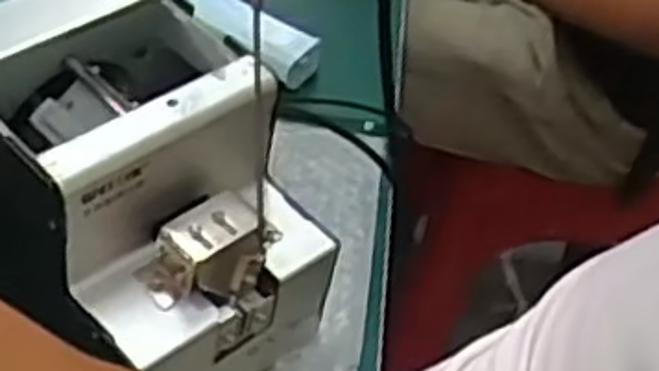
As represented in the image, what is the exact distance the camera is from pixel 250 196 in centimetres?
52.5

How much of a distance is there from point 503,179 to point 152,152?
2.352ft

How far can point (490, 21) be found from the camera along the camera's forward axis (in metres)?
1.06

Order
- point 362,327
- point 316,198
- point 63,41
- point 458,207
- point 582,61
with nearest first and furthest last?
point 63,41, point 362,327, point 316,198, point 582,61, point 458,207

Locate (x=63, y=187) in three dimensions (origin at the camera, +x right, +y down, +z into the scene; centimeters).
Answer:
(-10.9, 0.1, 43.2)

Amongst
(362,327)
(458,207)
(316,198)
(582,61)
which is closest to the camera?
(362,327)

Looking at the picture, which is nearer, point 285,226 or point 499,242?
point 285,226

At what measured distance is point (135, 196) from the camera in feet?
1.54

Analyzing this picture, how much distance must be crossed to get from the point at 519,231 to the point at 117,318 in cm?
76.1

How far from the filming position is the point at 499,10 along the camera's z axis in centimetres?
107.5

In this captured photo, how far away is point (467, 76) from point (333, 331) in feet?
1.51

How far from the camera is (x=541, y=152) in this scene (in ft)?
3.49

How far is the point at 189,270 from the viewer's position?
0.48 meters

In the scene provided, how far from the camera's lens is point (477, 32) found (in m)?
1.04

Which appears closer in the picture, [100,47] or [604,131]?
[100,47]

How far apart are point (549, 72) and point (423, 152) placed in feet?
0.62

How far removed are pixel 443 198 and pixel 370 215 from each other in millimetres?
522

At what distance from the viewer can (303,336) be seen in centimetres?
56.0

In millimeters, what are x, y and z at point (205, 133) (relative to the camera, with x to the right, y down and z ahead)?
(-56, -23, 480)

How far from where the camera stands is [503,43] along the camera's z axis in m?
1.03

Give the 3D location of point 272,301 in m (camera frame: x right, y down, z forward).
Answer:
(-0.027, 0.055, 0.504)

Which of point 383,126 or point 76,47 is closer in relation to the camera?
point 76,47

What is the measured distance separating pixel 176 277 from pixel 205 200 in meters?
0.04
